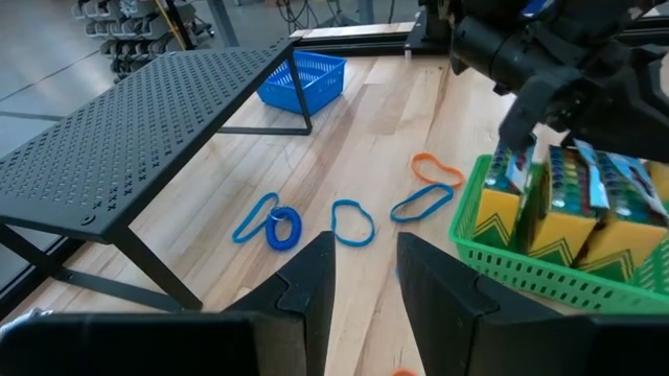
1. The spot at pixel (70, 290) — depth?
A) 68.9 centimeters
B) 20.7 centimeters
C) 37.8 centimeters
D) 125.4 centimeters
C) 37.8 centimeters
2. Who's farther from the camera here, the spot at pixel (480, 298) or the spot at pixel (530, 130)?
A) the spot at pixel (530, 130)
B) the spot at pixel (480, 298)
A) the spot at pixel (530, 130)
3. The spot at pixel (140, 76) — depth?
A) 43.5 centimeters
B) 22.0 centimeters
A) 43.5 centimeters
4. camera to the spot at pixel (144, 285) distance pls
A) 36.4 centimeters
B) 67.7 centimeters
A) 36.4 centimeters
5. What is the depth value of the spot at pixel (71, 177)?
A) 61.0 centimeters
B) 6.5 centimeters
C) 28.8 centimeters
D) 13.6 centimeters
C) 28.8 centimeters
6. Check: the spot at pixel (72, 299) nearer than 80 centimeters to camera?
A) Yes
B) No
A) Yes
